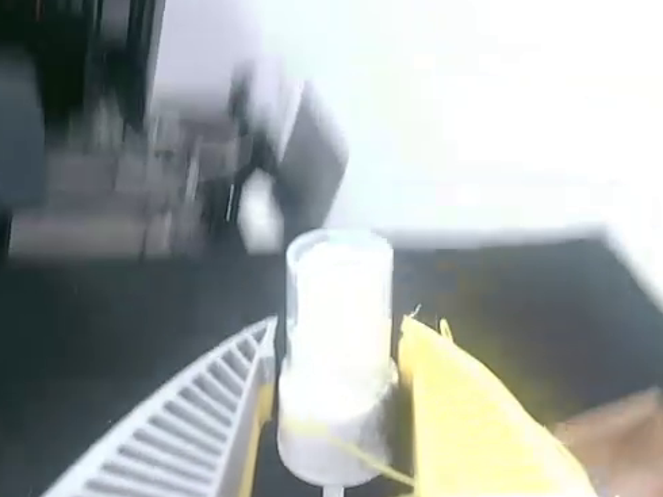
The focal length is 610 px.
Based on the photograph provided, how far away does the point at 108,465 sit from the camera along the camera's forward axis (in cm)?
8.5

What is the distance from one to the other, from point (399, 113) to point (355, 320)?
1091 mm

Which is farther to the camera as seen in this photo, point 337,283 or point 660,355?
point 660,355

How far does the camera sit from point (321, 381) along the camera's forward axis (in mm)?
123

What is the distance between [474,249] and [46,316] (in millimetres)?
402

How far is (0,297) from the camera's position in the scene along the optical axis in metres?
0.43

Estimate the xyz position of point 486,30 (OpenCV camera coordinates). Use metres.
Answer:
(0.243, -0.342, 0.944)

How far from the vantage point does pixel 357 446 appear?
12.5cm

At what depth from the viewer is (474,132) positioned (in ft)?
3.24

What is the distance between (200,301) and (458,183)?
65.0 centimetres

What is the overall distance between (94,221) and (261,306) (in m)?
1.25

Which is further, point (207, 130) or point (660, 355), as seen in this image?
point (207, 130)

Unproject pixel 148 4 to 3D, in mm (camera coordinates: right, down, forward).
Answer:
(-495, -658, 1658)

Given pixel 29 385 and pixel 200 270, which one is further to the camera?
pixel 200 270

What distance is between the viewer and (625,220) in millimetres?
759

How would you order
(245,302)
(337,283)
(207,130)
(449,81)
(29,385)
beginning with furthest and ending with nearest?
(207,130), (449,81), (245,302), (29,385), (337,283)

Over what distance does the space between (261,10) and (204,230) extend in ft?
2.06

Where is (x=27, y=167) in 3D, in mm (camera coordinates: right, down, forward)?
(-340, -91, 701)

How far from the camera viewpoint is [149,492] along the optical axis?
8.2cm

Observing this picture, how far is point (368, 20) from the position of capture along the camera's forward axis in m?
1.24

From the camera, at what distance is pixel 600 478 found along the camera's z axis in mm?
464

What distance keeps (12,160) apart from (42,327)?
34.3 centimetres

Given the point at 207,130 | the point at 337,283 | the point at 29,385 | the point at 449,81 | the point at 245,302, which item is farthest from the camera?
the point at 207,130
